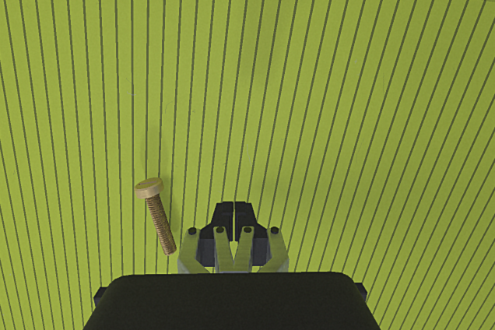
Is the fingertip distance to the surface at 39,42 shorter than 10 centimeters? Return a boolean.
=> false
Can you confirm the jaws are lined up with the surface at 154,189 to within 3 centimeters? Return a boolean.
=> false
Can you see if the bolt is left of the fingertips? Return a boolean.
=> true
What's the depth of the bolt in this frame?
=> approx. 19.5 centimeters
